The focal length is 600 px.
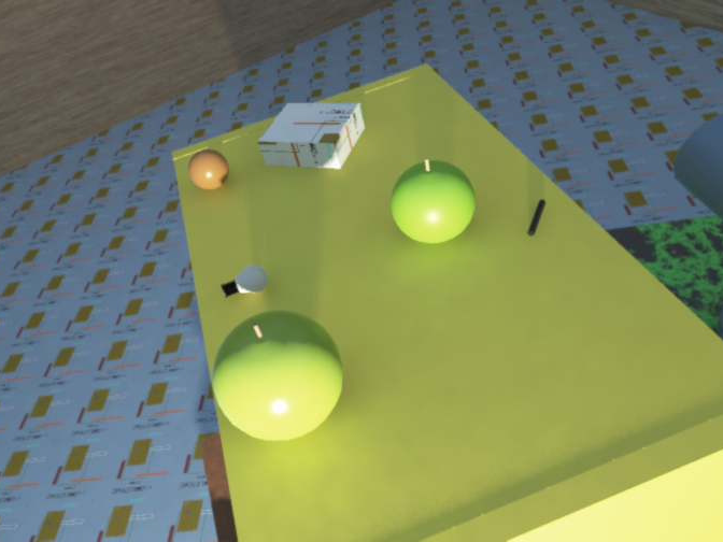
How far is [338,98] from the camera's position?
693mm

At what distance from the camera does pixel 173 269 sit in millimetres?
2191

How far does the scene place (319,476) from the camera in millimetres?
359

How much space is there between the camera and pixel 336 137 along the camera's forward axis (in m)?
0.575

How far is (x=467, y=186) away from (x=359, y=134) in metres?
0.203

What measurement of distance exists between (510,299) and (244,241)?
9.45 inches

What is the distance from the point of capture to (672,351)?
0.374m

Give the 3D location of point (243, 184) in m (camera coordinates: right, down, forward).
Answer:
(-0.118, -0.087, 0.604)

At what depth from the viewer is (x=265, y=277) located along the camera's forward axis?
0.476m

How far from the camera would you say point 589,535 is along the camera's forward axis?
1.126 feet

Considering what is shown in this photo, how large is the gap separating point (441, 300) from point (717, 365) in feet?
0.574

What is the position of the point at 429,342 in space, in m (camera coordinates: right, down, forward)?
(0.047, 0.049, 0.415)

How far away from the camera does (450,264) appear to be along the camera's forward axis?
46.6 centimetres
